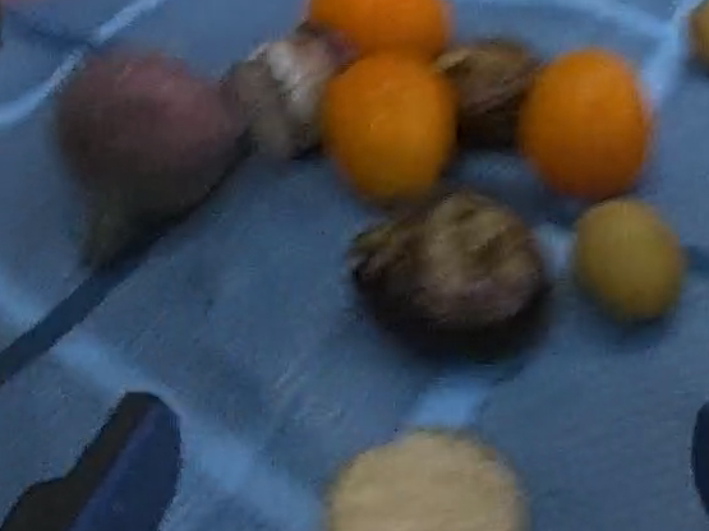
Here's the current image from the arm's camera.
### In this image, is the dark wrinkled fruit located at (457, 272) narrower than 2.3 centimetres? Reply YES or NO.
NO

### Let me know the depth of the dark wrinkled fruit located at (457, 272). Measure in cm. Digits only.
16.2

